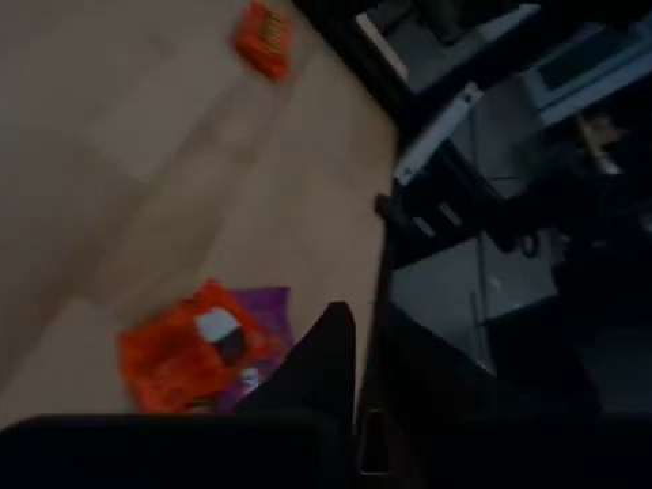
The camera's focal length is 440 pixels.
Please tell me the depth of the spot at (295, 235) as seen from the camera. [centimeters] 33.8 centimeters
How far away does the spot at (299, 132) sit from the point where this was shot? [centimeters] 40.0 centimeters
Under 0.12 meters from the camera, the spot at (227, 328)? No
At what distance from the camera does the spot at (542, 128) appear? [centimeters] 521.7 centimeters
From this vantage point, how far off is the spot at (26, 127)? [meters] 0.218 meters
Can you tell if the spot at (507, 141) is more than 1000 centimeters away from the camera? No
